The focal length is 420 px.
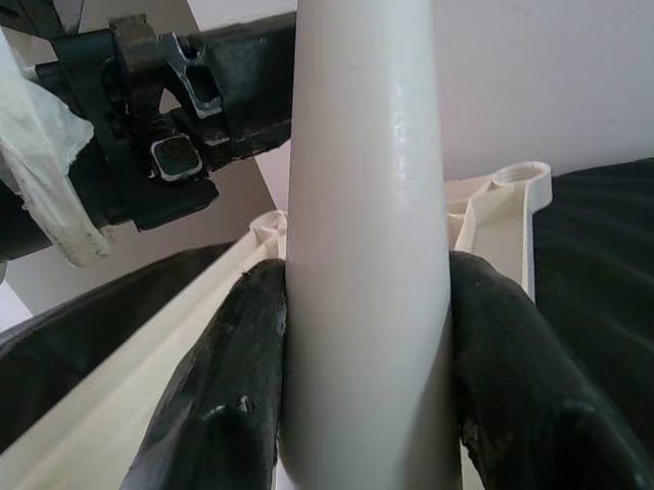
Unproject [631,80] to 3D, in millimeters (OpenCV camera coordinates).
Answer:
(326, -171, 445)

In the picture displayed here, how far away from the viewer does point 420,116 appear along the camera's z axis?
0.259 feet

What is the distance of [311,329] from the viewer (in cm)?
7.3

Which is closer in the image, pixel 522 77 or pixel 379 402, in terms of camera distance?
pixel 379 402

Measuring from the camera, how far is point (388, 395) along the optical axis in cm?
6.7

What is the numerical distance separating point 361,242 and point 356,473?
0.038 metres

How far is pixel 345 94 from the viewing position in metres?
0.078

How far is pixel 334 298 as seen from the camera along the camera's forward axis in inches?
2.84

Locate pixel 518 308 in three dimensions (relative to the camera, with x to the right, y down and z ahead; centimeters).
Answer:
(3.1, 1.1, 6.7)

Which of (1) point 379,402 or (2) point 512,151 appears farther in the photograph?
(2) point 512,151

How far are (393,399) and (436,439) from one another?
10mm

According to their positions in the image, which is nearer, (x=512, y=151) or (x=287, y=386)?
(x=287, y=386)

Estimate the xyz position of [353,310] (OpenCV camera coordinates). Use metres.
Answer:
(0.004, 0.012, 0.071)

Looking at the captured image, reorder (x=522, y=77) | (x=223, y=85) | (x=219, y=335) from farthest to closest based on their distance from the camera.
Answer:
(x=522, y=77), (x=223, y=85), (x=219, y=335)

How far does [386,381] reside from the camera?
0.068 meters

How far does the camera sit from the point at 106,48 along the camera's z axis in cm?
10.3

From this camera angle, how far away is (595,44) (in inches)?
17.51

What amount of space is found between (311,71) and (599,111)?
1.662 feet

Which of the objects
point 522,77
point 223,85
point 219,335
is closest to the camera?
point 219,335

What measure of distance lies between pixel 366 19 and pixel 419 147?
2.7 centimetres

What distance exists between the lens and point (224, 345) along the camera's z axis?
0.064 m

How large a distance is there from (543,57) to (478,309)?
0.504 meters

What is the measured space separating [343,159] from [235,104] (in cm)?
4.7
